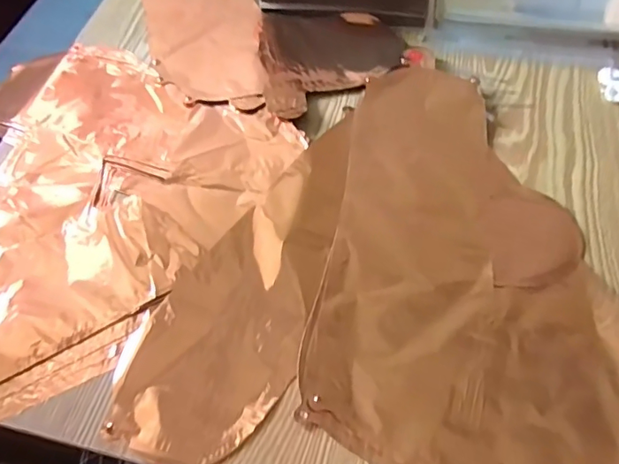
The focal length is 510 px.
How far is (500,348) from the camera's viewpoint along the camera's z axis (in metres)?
0.381

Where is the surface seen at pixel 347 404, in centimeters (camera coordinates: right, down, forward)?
(2.5, 11.9, 36.1)

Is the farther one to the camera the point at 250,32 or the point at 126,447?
the point at 250,32

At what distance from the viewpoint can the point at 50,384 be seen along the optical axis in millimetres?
377

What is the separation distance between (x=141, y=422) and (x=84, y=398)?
49 mm

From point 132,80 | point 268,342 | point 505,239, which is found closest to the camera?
point 268,342

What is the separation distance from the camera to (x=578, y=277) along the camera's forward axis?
0.414 m

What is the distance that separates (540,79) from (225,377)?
0.437 meters

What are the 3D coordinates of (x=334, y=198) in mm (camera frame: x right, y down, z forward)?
(22, -31, 456)

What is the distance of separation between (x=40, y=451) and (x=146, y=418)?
582 millimetres

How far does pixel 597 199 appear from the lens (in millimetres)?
456

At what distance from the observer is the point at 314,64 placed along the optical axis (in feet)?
1.804

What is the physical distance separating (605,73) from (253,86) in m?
0.368

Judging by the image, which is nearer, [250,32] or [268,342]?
[268,342]

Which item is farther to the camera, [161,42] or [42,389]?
[161,42]

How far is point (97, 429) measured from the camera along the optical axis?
358mm

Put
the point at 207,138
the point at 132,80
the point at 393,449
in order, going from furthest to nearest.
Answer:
the point at 132,80, the point at 207,138, the point at 393,449

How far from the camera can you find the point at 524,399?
0.362 meters

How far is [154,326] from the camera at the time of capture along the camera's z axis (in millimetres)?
398

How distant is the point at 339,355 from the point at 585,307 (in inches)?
7.63

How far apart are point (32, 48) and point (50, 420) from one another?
51.3 cm

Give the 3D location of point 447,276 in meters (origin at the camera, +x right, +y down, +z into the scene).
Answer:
(0.111, 0.035, 0.415)

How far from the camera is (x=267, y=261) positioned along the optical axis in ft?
1.379
